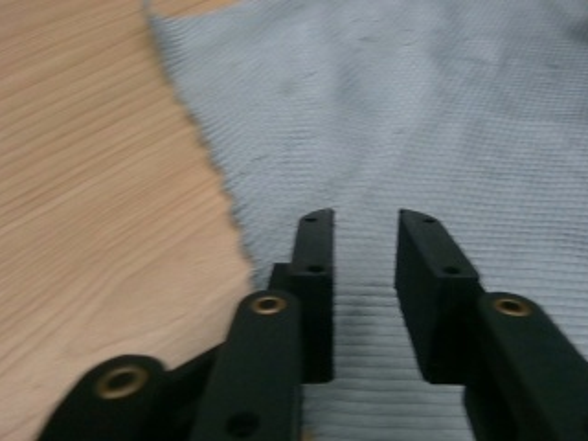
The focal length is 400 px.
depth reading for the spot at pixel 234,223 - 0.160 m
range the spot at pixel 41,101 to the spot at pixel 208,135 - 0.079 m
the spot at pixel 8,416 z distance from camera - 0.126 m
the spot at pixel 542,168 depth from viewpoint - 0.176 m
